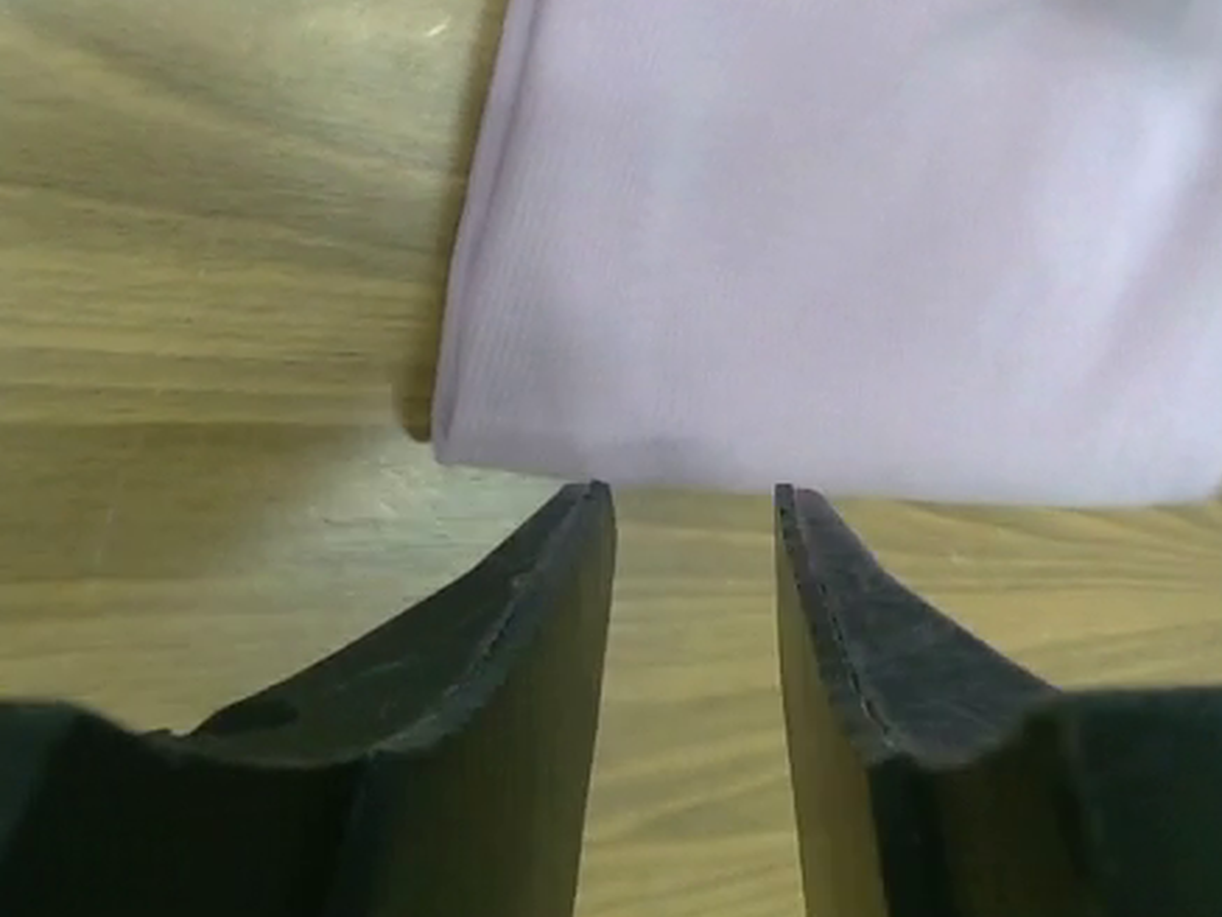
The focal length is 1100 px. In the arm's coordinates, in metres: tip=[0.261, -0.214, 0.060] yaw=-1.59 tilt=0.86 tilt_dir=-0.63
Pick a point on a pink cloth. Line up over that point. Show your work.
Pink cloth: at (929, 15)
Spot straight below the gripper: (552, 434)
Offset right in the picture: about 0.083 m
Offset up in the picture: about 0.073 m
Picture right, in the arm's axes = (cos(yaw), sin(yaw)) = (cos(-1.59), sin(-1.59)) = (-0.019, -1.000)
Picture up, in the arm's axes = (-sin(yaw), cos(yaw)) = (1.000, -0.019)
Move = offset right * picture right + offset up * picture up = 0.083 * (-0.019, -1.000) + 0.073 * (1.000, -0.019) = (0.071, -0.084) m
Target = tip + move = (0.261, -0.214) + (0.071, -0.084) = (0.332, -0.298) m
Length of the move = sqrt(0.071^2 + (-0.084)^2) = 0.110 m
Lined up before moving (within 0.02 m)? 0.110 >= 0.02, so no
